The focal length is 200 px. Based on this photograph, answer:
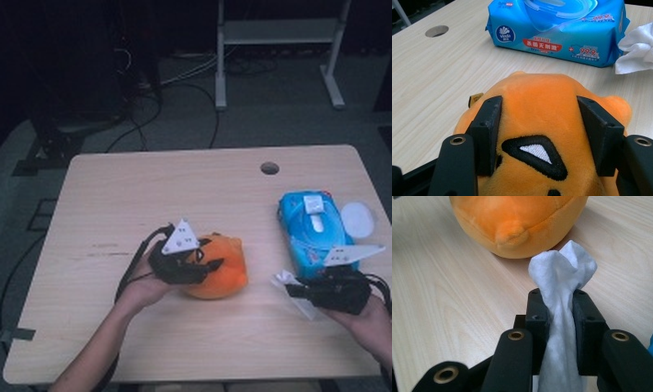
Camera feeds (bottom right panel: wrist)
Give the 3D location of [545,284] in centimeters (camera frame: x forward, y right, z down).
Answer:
(8.9, 1.1, -0.4)

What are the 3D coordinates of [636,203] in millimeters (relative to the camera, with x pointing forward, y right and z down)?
(225, 136, -108)

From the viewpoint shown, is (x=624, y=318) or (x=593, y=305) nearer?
(x=593, y=305)

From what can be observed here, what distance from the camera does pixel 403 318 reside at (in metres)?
0.233

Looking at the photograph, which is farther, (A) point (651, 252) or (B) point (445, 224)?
(B) point (445, 224)

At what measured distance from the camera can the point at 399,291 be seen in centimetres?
26.3

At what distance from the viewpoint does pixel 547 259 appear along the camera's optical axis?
0.295 ft

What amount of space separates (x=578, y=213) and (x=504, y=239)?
78 mm

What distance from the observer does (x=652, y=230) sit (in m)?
0.196

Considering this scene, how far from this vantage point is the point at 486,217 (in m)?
0.170

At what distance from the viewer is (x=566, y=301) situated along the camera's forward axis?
3.64 inches

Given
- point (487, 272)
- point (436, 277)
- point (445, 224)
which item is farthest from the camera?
point (445, 224)

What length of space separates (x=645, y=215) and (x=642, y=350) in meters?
0.210

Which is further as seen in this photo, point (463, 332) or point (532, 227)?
point (463, 332)

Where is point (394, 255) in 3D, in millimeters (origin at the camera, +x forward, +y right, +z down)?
(316, -195, -59)

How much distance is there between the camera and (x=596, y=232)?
0.218m

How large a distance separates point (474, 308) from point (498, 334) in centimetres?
4.3

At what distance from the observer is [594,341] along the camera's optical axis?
73 mm

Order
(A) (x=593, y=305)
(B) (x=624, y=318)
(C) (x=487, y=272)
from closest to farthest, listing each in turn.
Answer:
(A) (x=593, y=305)
(B) (x=624, y=318)
(C) (x=487, y=272)

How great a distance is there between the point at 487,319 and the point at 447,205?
26.3 centimetres

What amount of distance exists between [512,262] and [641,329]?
14.6cm

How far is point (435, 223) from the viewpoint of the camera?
1.102ft

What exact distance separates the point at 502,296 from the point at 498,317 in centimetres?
2.3
